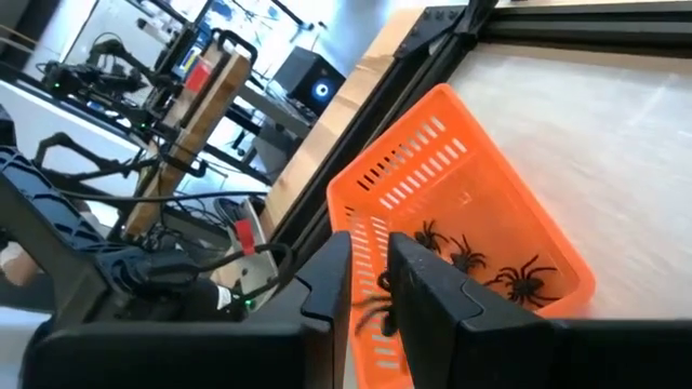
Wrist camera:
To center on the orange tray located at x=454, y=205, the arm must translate right.
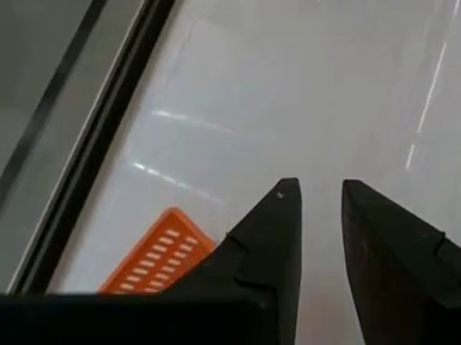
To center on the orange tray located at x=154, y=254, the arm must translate left.
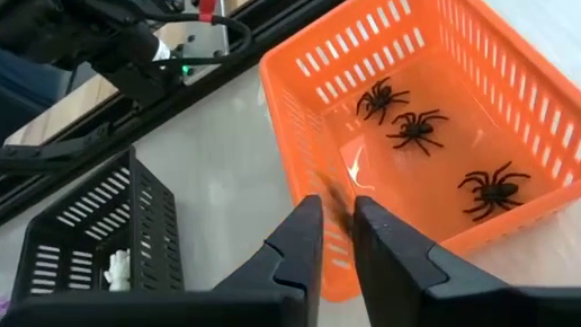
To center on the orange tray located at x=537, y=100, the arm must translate right.
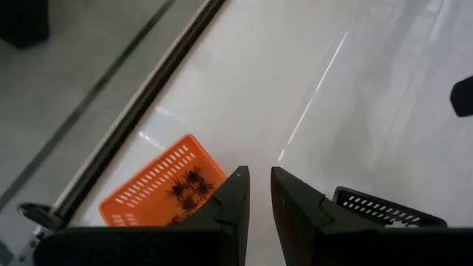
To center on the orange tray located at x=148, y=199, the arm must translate left.
